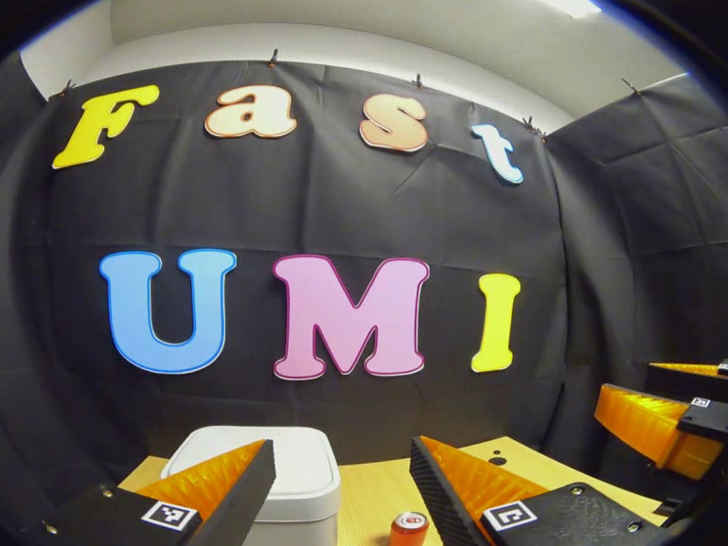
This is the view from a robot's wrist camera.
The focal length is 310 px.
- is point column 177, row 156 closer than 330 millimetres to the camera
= nope
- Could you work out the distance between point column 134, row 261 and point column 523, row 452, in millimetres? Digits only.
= 1205
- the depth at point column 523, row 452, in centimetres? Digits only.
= 66.5
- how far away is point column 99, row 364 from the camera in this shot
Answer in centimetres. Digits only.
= 49.7
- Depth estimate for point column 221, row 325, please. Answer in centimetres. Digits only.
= 59.5
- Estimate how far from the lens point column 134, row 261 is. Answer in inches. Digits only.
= 21.3
